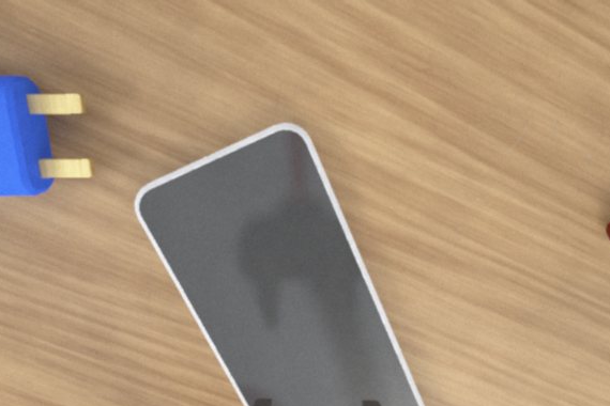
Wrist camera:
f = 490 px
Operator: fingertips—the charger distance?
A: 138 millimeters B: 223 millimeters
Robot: A
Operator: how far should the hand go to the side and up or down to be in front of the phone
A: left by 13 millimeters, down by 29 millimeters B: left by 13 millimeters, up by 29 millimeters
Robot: B
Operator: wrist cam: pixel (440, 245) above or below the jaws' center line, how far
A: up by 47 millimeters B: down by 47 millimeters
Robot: A
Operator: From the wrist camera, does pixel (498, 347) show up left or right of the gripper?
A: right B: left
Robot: A
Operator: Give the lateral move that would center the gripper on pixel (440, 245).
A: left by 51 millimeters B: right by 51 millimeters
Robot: B
